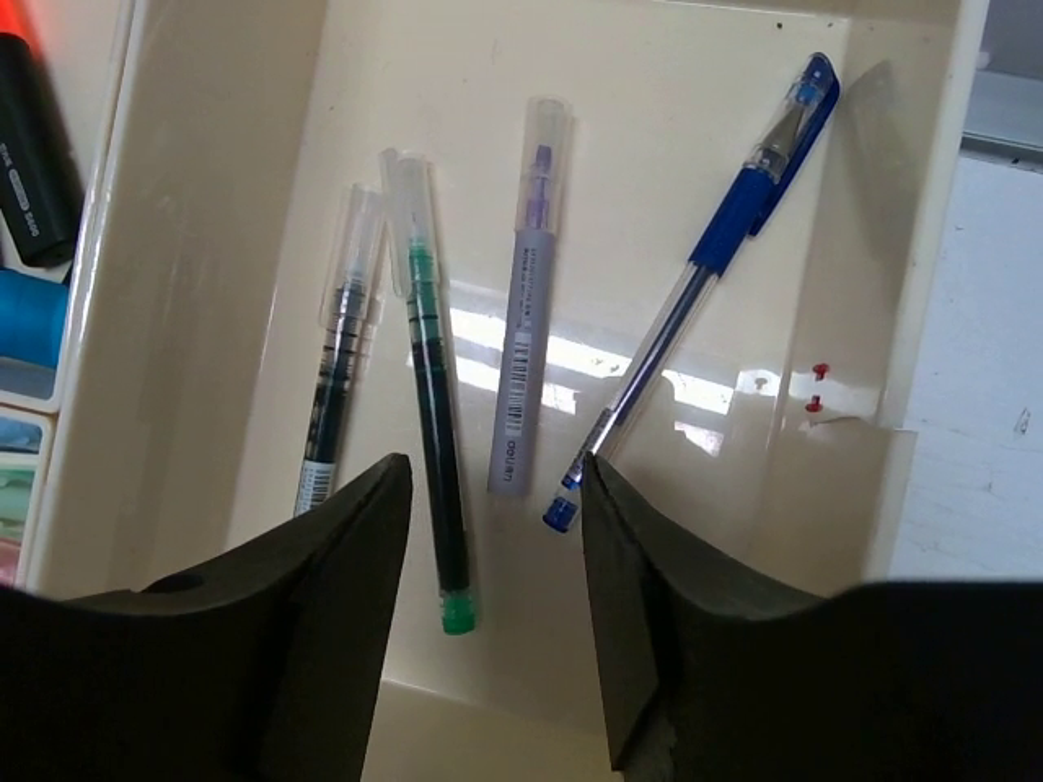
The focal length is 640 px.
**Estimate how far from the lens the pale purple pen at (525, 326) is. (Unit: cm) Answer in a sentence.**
Relative to the camera, the pale purple pen at (525, 326) sits at a depth of 18.6 centimeters.

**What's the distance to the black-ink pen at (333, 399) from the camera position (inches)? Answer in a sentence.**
The camera is separated from the black-ink pen at (333, 399) by 7.6 inches.

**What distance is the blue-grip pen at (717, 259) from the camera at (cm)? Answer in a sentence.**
The depth of the blue-grip pen at (717, 259) is 17.6 centimeters.

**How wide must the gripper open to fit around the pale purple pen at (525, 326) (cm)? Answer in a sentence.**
The pale purple pen at (525, 326) measures 1.3 centimeters across.

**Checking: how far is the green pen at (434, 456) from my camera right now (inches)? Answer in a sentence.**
Looking through the camera, the green pen at (434, 456) is about 7.4 inches away.

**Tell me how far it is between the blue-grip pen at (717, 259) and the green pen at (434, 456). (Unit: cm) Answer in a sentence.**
The segment joining the blue-grip pen at (717, 259) and the green pen at (434, 456) has a length of 9.8 centimeters.

